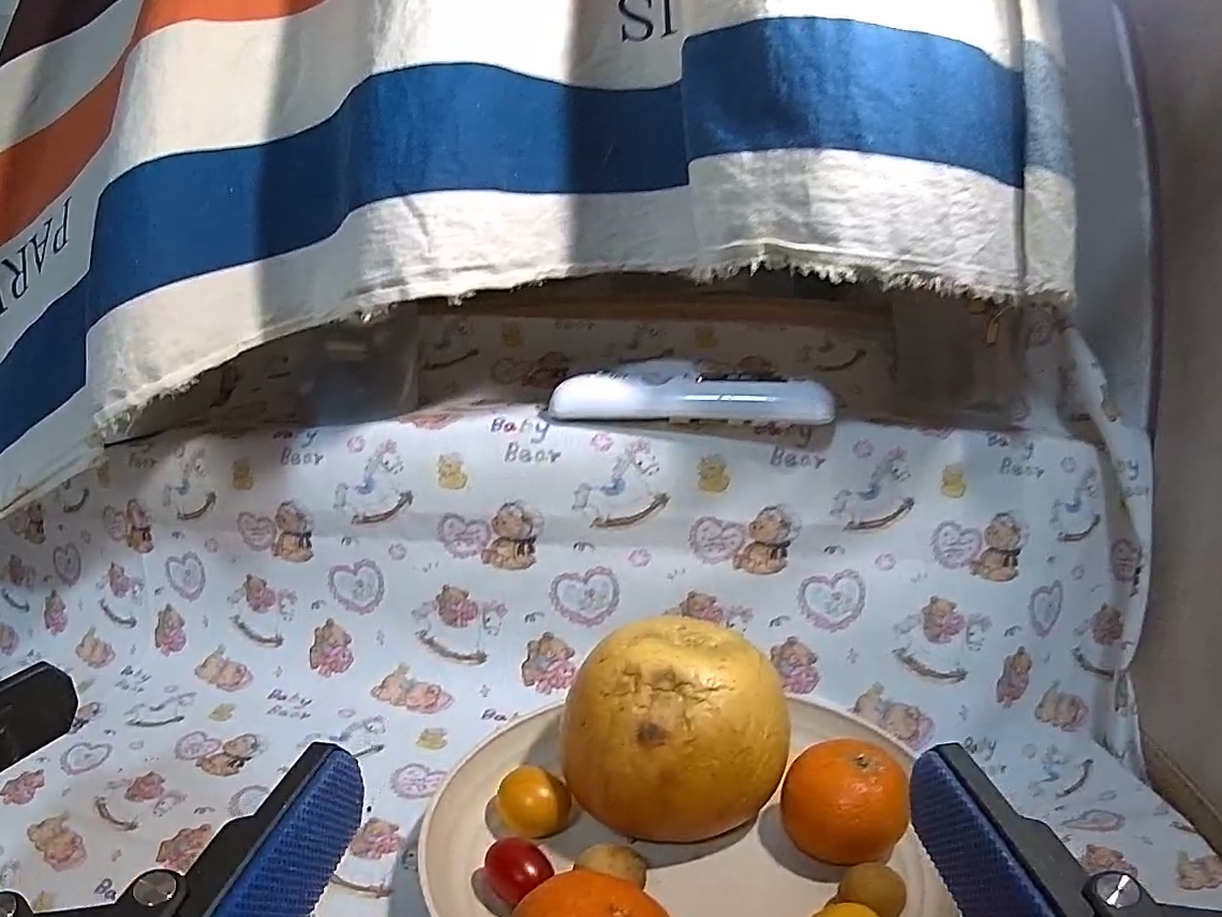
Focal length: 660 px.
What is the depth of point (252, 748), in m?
0.280
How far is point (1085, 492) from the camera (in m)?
0.313
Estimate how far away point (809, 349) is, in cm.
41.8
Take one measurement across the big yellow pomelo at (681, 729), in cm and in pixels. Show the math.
Actual size ≈ 8.1 cm
Edge pixels: (562, 729), (789, 729)
Apparent size = 789 - 562 = 227 px
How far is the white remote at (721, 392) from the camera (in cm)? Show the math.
Actual size ≈ 13.3 cm
Edge pixels: (556, 389), (831, 394)
Apparent size = √((831 - 556)² + (394 - 389)²) = 275 px
Distance = focal length × actual size / apparent size = 660 × 13.3 / 275 = 31.9 cm
